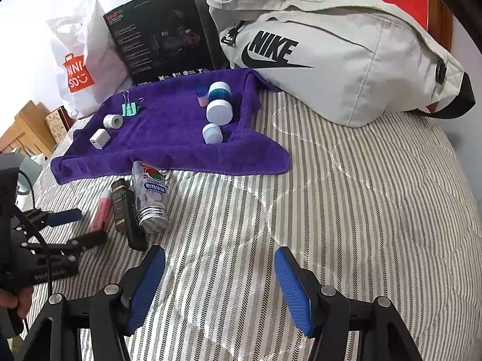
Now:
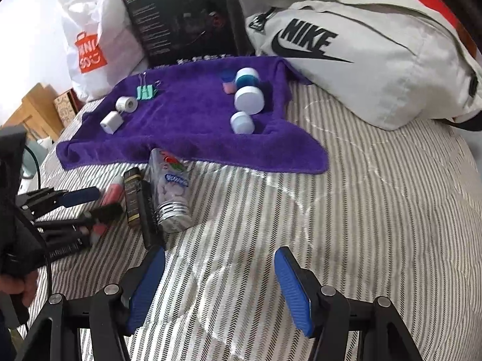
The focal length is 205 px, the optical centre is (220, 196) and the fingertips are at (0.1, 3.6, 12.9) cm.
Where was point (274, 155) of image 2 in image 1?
[240, 161]
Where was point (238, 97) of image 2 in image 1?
[209, 110]
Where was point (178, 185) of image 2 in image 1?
[157, 192]
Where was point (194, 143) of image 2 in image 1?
[171, 155]
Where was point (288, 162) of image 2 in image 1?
[253, 165]
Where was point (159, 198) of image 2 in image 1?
[141, 204]
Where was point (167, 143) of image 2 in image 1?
[147, 156]
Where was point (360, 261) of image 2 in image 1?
[323, 251]
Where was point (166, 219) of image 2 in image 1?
[145, 220]
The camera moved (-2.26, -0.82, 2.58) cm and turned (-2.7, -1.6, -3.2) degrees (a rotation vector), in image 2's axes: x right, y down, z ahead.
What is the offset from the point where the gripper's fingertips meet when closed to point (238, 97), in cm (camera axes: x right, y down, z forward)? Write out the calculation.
Same point in image 1: (209, 110)
Lens distortion: too large to triangulate
Depth ≈ 22.0 cm
Right of the camera ≈ 2.2 cm
Down from the camera ≈ -11.7 cm
From the fingertips = (right, down, depth) - fingertips = (2.2, -11.7, 22.0) - (0.1, 3.6, 12.9) = (2.1, -15.3, 9.1) cm
Between the fingers? no
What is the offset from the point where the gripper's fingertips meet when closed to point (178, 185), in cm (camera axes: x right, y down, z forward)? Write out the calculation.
Same point in image 1: (157, 192)
Lens distortion: too large to triangulate
Depth ≈ 17.9 cm
Right of the camera = (x - centre x) × depth / focal length = (178 - 220) × 17.9 / 205 = -3.7 cm
Down from the camera = (y - centre y) × depth / focal length = (185 - 196) × 17.9 / 205 = -1.0 cm
From the fingertips = (right, down, depth) - fingertips = (-3.7, -1.0, 17.9) - (0.1, 3.6, 12.9) = (-3.8, -4.6, 5.0) cm
Between the fingers? no
